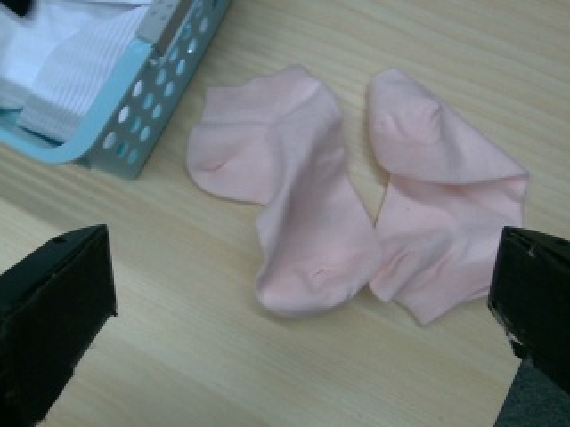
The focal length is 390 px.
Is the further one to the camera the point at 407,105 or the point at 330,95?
the point at 330,95

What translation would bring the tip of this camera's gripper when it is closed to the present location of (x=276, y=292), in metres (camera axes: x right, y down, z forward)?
(-0.008, 0.041, 0.117)

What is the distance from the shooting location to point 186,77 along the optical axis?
0.776 feet

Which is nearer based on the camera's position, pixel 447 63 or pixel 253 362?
pixel 253 362

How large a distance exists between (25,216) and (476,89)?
0.295m

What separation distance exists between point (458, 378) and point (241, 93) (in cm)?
21.2

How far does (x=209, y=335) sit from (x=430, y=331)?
5.04 inches

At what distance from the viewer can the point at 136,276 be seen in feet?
0.765

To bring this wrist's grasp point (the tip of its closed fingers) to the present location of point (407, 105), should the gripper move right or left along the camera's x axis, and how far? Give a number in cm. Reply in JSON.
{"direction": "right", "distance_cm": 6.4}

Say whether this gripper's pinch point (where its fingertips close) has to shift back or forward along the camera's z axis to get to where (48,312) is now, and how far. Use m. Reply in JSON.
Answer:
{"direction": "back", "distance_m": 0.050}

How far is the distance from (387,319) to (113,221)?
0.177m

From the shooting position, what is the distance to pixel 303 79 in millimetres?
245

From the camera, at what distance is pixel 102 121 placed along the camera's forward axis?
159mm

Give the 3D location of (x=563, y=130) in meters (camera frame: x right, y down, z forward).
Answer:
(0.166, -0.050, 0.239)

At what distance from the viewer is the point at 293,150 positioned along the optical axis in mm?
240

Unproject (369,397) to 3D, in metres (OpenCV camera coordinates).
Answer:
(0.048, 0.105, 0.222)

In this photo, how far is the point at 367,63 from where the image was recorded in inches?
9.73

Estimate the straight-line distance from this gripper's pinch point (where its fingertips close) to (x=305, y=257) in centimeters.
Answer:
12.1

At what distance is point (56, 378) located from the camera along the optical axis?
6.5cm

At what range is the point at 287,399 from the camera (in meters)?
0.223

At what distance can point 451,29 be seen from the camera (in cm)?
24.9

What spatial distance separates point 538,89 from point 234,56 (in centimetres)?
18.9

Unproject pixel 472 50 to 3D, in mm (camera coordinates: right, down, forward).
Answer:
(117, -102, 247)

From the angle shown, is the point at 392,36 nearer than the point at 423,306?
No

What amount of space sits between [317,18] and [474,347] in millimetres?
222
